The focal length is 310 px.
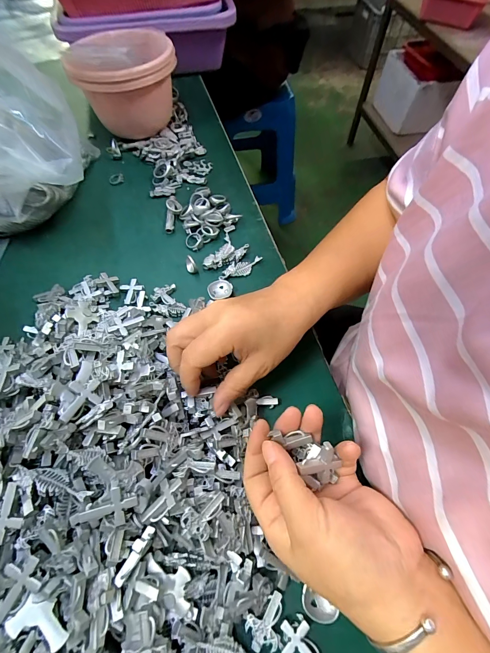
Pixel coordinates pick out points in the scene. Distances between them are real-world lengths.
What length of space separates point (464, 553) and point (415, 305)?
0.135 meters

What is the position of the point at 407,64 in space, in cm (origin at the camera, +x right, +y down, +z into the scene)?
(61.7, -99.3, 116.9)

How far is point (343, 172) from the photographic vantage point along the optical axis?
153.2cm

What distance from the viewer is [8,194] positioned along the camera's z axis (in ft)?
1.125

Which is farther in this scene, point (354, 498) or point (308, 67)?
point (308, 67)

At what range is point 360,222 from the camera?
11.84 inches

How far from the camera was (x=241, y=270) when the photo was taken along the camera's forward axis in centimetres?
36.8

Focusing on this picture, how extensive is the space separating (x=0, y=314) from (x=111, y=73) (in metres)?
0.326

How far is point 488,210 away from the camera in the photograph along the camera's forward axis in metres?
0.159

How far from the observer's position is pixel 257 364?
0.807ft

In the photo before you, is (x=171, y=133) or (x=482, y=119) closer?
(x=482, y=119)

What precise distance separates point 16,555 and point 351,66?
2.341 metres

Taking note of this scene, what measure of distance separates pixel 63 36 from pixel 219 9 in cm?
25.2

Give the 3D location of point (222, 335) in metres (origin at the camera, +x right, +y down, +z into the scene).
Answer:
(-0.016, 0.007, 0.227)

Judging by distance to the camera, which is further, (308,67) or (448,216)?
(308,67)

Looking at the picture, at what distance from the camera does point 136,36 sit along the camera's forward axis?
1.470ft

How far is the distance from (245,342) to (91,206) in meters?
0.349

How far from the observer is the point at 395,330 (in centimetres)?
21.2

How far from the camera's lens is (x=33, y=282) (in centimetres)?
37.4

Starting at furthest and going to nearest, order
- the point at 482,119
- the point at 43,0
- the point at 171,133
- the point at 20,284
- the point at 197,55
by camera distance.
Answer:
1. the point at 43,0
2. the point at 197,55
3. the point at 171,133
4. the point at 20,284
5. the point at 482,119

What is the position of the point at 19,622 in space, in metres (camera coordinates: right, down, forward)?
(-0.133, 0.174, 0.181)

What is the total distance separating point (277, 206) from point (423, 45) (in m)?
0.765

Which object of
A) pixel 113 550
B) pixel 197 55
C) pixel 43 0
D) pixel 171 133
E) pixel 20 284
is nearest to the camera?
pixel 113 550
